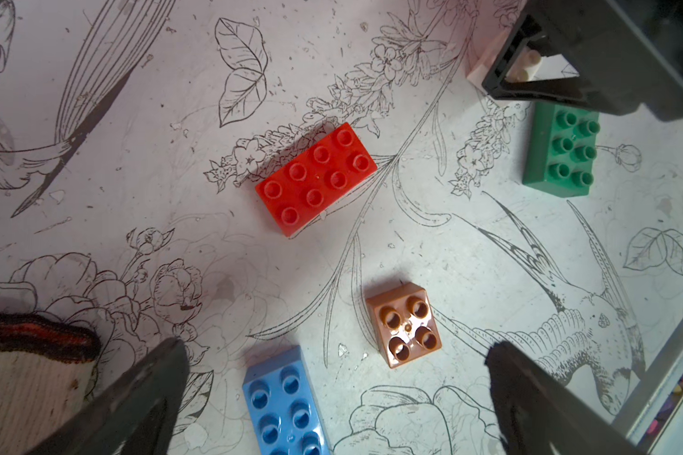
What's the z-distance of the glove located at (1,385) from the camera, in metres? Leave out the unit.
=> 0.151
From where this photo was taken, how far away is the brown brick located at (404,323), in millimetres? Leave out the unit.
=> 169
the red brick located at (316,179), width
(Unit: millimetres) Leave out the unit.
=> 32
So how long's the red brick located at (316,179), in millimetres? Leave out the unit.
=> 63
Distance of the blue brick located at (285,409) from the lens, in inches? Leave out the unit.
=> 6.2
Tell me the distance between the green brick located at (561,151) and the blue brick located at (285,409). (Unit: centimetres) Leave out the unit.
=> 21.1
